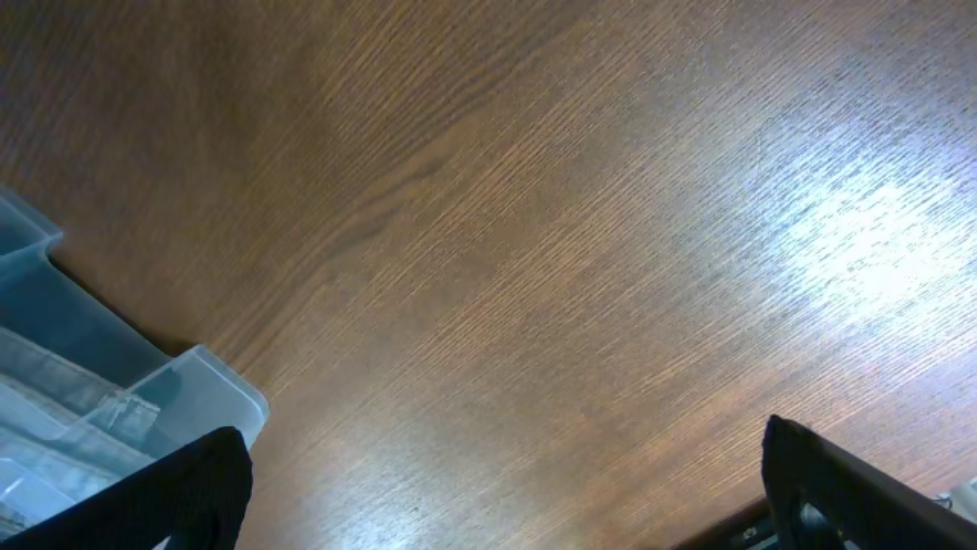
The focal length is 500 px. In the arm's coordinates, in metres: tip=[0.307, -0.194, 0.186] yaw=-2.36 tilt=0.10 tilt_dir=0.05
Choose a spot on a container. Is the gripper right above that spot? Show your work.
Container: pixel (107, 402)
Where the gripper would land: (512, 212)
Error right in the image ≈ -0.217 m
Error up in the image ≈ -0.096 m
Image right, in the arm's axes = (cos(yaw), sin(yaw)) = (cos(-2.36), sin(-2.36)) = (-0.710, -0.704)
Image up, in the arm's axes = (-sin(yaw), cos(yaw)) = (0.704, -0.710)
Move = error right * image right + error up * image up = -0.217 * (-0.710, -0.704) + (-0.096) * (0.704, -0.710) = (0.086, 0.221) m
Goal = tip + move = (0.307, -0.194) + (0.086, 0.221) = (0.393, 0.027) m
Distance to move = sqrt(0.086^2 + 0.221^2) = 0.237 m
Lined up (within 0.02 m)? 0.237 >= 0.02, so no
